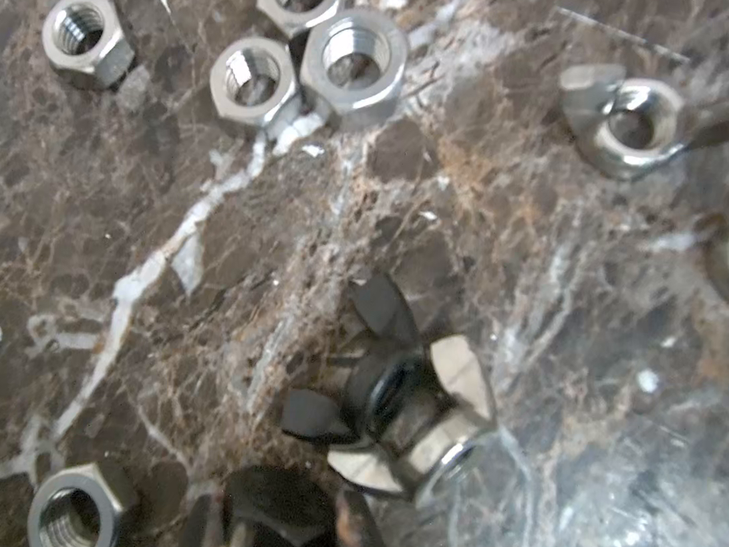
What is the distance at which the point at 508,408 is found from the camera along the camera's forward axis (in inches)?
4.22

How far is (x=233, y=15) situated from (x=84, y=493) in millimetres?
121

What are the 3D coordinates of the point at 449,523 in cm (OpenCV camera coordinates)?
(1.7, 5.0, 10.3)

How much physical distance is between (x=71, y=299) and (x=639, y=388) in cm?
13.4

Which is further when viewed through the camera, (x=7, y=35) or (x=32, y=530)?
(x=7, y=35)

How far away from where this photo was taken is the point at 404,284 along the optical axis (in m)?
0.110

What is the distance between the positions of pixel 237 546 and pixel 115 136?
0.099 metres

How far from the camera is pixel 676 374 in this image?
0.360 feet

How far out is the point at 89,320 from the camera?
0.105 metres

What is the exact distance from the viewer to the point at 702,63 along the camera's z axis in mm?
120

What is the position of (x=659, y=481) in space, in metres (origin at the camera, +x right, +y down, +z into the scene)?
(0.059, 0.040, 0.107)

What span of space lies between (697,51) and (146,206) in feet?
0.451

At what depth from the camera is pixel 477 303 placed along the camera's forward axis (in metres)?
0.110

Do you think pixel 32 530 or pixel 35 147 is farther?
pixel 35 147

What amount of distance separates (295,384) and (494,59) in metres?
0.090

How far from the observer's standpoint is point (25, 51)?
115mm

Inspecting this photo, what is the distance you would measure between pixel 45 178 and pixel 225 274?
0.059 metres

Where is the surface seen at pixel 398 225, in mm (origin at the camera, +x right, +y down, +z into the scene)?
(7, -11, 112)

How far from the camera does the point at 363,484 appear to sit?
99mm

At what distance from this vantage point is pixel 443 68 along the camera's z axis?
11.8 cm
